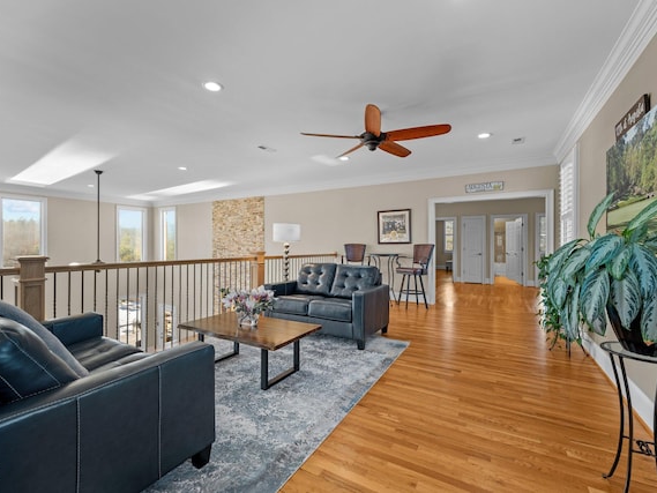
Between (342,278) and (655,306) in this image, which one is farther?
(342,278)

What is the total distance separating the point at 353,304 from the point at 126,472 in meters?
2.53

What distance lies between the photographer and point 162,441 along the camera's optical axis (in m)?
1.40

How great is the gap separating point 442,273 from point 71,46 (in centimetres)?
1086

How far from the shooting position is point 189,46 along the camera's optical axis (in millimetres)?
2332

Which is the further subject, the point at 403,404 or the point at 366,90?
the point at 366,90

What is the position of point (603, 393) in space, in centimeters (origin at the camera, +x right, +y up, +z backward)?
(213, -114, -253)

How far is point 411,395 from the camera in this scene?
2.49m

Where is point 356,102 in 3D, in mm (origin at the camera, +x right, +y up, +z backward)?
(276, 1453, -3244)

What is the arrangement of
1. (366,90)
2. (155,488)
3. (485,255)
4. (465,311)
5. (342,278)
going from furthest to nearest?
(485,255) > (465,311) > (342,278) > (366,90) > (155,488)

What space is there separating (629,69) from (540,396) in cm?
257

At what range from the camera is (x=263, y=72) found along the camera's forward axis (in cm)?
270

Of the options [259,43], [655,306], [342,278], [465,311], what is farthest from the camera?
[465,311]

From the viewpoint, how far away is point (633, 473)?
1680mm

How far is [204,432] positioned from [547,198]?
19.4 ft

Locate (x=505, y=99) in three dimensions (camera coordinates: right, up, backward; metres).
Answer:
(1.76, 1.47, -3.24)

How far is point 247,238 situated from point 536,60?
7126mm

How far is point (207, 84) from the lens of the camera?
289cm

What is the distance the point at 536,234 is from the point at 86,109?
938 centimetres

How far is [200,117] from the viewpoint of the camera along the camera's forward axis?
3.61 m

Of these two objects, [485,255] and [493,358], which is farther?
[485,255]

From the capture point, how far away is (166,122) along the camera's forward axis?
148 inches

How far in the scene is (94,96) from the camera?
305 centimetres
